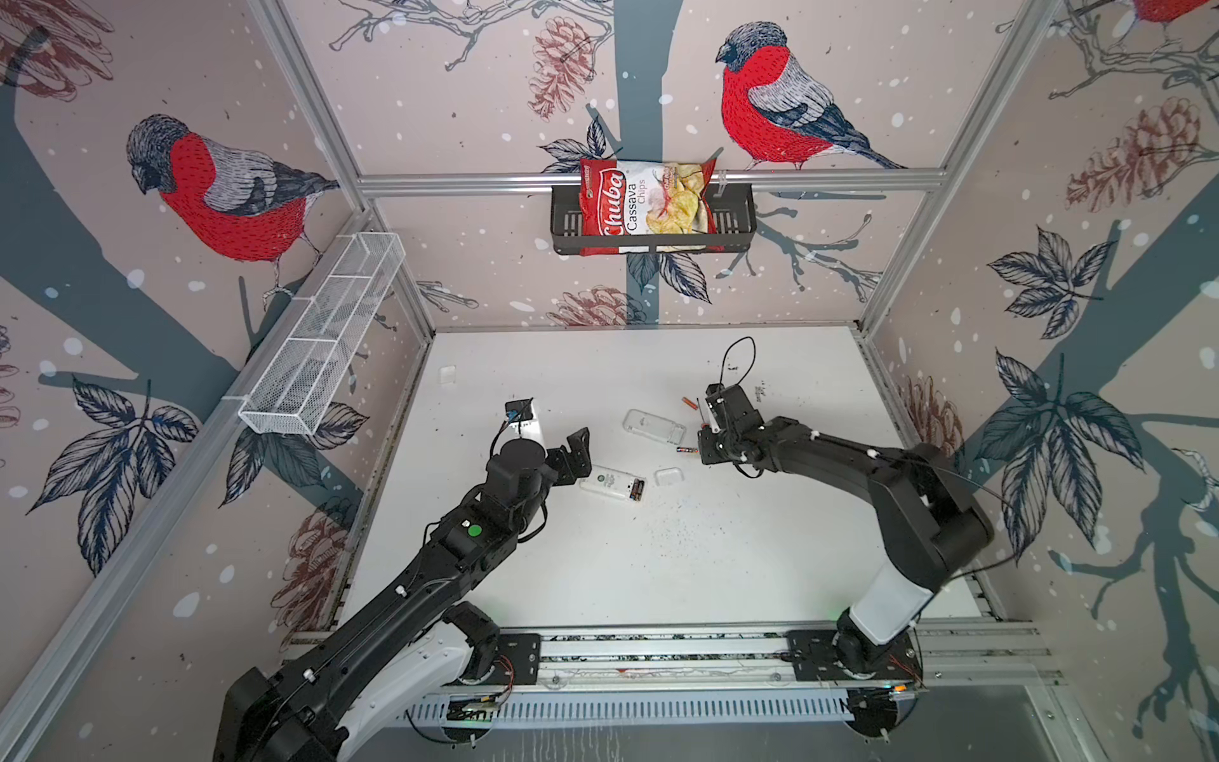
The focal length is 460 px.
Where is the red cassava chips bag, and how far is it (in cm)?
(618, 198), 88.4 cm
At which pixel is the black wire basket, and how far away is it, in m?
(736, 211), 0.968 m
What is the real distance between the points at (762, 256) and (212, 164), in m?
1.035
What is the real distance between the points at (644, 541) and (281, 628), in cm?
61.3
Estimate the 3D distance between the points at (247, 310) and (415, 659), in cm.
56.5
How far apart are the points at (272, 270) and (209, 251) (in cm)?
11.6
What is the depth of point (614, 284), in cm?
119.3
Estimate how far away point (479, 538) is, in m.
0.549
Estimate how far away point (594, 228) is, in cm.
89.7
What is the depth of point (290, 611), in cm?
77.0
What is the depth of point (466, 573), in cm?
51.7
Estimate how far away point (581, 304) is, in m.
1.233
